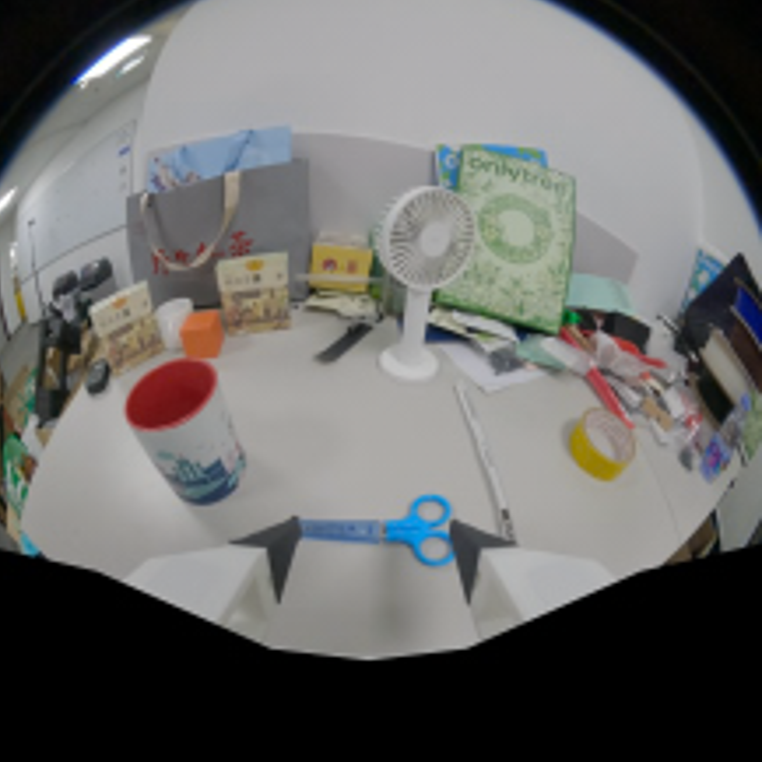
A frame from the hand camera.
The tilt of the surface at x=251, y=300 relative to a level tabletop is 88 degrees.
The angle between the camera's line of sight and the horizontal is 39 degrees.
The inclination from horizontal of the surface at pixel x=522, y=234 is 67 degrees.
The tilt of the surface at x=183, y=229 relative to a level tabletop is 83 degrees.
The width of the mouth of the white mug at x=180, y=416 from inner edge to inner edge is 7.7 cm.
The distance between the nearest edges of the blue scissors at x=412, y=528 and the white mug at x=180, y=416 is 6.1 cm.
